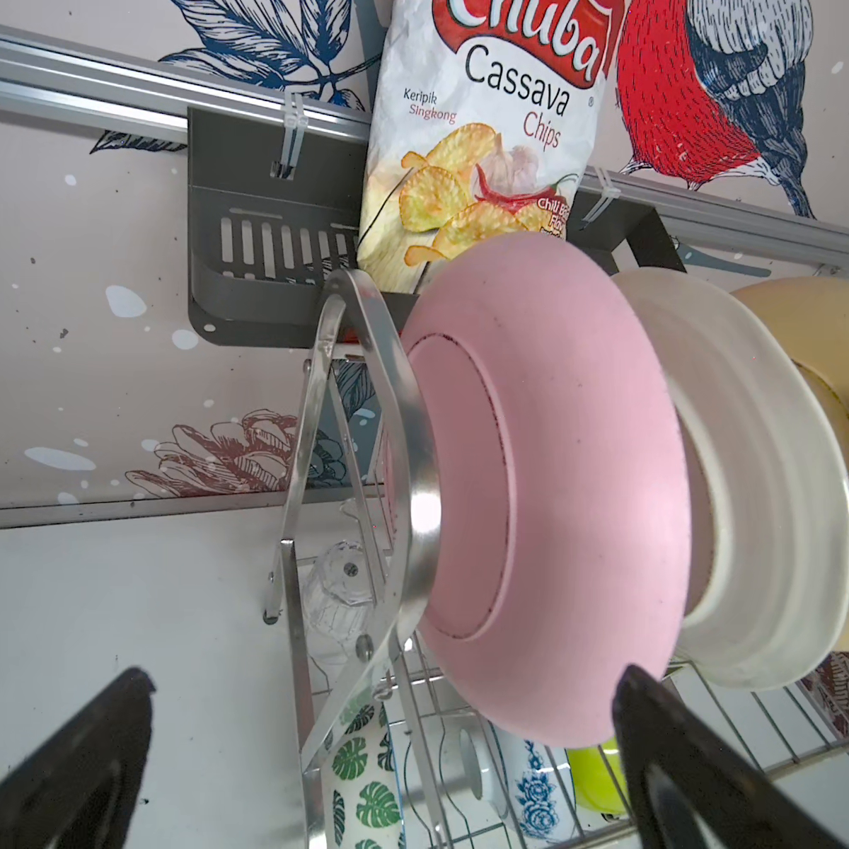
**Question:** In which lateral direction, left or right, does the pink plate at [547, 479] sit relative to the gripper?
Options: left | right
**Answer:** right

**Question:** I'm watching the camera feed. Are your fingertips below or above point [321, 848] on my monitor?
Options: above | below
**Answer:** above

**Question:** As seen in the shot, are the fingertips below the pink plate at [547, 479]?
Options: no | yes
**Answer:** yes

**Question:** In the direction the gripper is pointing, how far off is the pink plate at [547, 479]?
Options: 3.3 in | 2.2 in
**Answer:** 2.2 in

